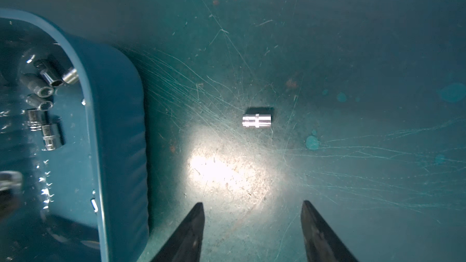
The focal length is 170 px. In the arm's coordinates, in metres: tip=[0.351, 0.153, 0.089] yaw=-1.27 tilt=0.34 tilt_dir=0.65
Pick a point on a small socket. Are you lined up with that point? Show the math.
Small socket: pixel (45, 106)
Spot straight below the gripper: (258, 162)
Error right in the image ~ -0.229 m
Error up in the image ~ 0.048 m
Image right, in the arm's axes = (cos(yaw), sin(yaw)) = (cos(-1.27), sin(-1.27)) = (0.296, -0.955)
Image up, in the arm's axes = (-sin(yaw), cos(yaw)) = (0.955, 0.296)
Move = error right * image right + error up * image up = -0.229 * (0.296, -0.955) + 0.048 * (0.955, 0.296) = (-0.022, 0.233) m
Target = tip + move = (0.351, 0.153) + (-0.022, 0.233) = (0.329, 0.386) m
Distance to move = sqrt((-0.022)**2 + 0.233**2) = 0.234 m
Lined up (within 0.02 m)? 0.234 >= 0.02, so no
